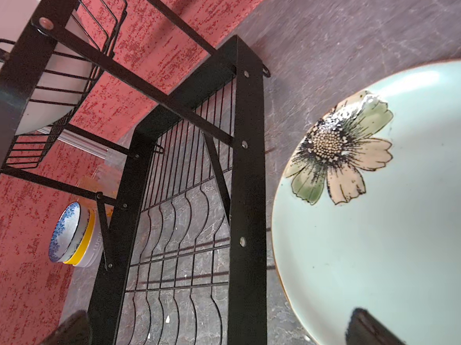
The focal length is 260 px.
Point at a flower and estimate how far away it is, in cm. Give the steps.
Position in the image: (337, 149)
Opposite edges: (312, 126), (369, 171)
Size in pixels = √((369 − 312)² + (171 − 126)²) = 73 px
Real size ≈ 6.0 cm
Distance = focal length × real size / size in pixels = 260 × 6.0 / 73 = 21.4 cm
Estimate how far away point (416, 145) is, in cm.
18.8
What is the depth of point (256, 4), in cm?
48.5
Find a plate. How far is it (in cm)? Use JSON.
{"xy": [434, 220], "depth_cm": 17.4}
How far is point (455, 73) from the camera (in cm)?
17.4
